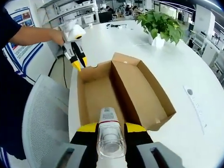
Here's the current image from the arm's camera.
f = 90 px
farthest of the spot at pixel 168,60 and the spot at pixel 38,85: The spot at pixel 168,60
the spot at pixel 165,26 distance from viewpoint: 0.386 meters
estimated depth of the spot at pixel 103,87: 0.380 meters
greater camera distance (the spot at pixel 108,15, the spot at pixel 101,132): The spot at pixel 108,15
the spot at pixel 76,111 distance from viewpoint: 0.322 meters
straight-line distance the spot at pixel 101,132 to the spot at pixel 103,87: 0.302 meters
